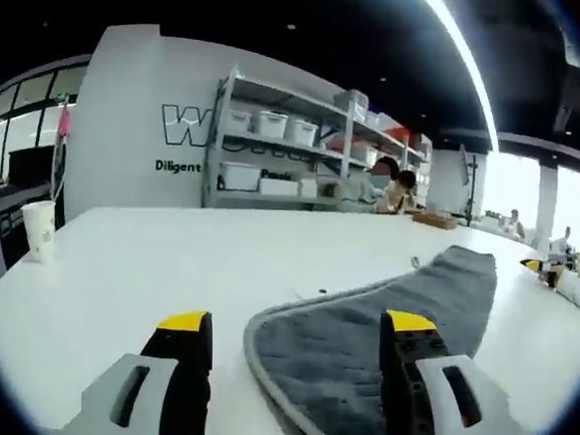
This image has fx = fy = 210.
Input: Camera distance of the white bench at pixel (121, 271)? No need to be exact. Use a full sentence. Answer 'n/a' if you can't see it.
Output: The white bench at pixel (121, 271) lies at roughly 0.2 m from the camera.
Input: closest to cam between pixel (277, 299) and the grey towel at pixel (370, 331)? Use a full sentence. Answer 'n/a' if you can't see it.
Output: In the comparison between pixel (277, 299) and the grey towel at pixel (370, 331), the closer to the camera is the grey towel at pixel (370, 331).
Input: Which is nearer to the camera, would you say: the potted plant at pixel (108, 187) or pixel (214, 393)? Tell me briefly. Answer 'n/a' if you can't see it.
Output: n/a
